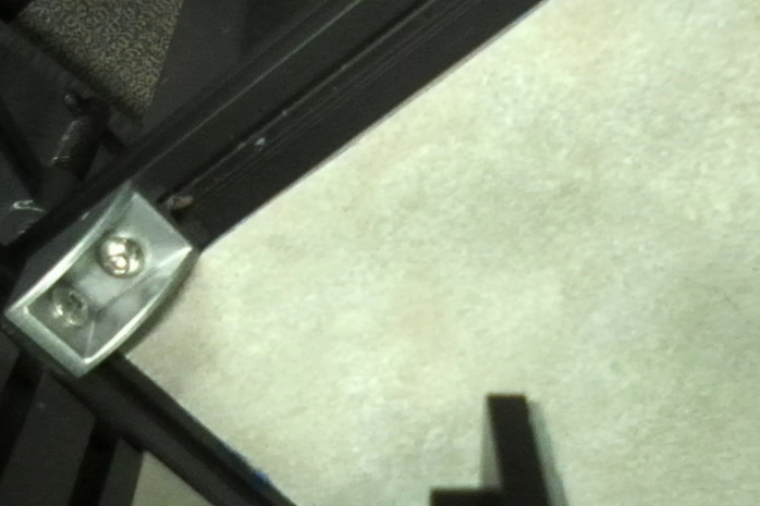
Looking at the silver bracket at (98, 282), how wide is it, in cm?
2.0cm

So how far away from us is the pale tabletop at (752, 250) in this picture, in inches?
9.1in

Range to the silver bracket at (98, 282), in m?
0.226m

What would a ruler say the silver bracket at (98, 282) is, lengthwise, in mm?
34mm

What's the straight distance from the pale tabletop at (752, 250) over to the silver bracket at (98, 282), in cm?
12.9cm

